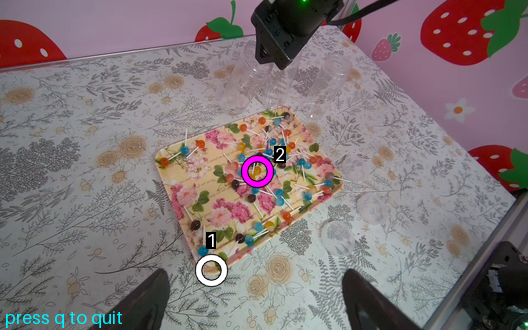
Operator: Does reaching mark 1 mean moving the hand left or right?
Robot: left
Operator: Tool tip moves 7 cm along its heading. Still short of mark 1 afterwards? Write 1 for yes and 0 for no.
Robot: 1
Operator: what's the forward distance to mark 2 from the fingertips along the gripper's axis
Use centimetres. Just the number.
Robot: 23.1
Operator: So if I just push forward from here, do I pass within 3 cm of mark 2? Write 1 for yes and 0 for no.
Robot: 0
